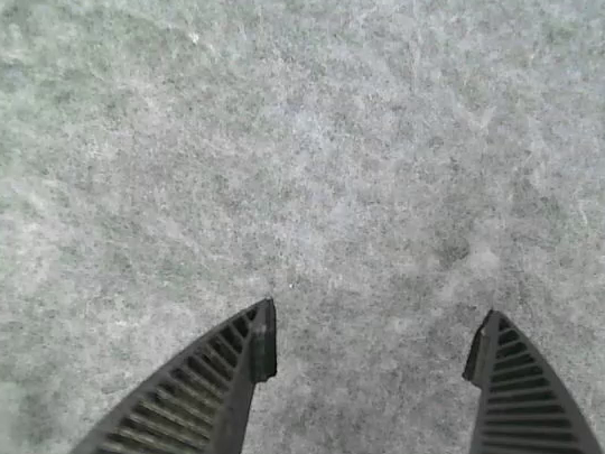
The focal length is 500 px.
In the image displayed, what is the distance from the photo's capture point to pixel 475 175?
0.586 feet

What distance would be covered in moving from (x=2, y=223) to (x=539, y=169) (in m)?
0.177

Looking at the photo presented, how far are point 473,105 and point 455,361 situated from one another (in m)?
0.093

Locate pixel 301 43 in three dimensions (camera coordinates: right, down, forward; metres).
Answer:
(0.000, -0.065, 0.181)

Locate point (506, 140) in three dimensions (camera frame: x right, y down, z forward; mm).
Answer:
(75, -32, 185)

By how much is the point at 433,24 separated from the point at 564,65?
0.055m

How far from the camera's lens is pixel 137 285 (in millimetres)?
150

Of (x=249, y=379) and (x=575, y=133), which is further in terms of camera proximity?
(x=575, y=133)

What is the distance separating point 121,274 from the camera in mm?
150

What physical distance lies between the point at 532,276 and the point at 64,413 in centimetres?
15.1

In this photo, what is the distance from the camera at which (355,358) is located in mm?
153

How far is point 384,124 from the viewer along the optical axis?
0.179 metres

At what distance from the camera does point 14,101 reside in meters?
0.157

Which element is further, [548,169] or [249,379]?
[548,169]

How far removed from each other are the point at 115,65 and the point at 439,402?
148 millimetres

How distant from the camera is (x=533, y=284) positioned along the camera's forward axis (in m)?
0.171

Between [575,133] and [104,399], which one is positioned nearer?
[104,399]

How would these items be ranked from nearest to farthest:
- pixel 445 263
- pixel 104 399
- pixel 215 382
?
pixel 215 382 → pixel 104 399 → pixel 445 263

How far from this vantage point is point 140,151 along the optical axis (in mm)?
161

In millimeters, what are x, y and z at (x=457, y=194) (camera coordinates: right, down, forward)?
(54, -11, 175)

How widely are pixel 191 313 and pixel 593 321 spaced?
13.6 centimetres

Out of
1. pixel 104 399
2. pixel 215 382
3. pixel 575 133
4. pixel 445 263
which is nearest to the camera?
pixel 215 382

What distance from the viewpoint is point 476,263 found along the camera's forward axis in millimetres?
169
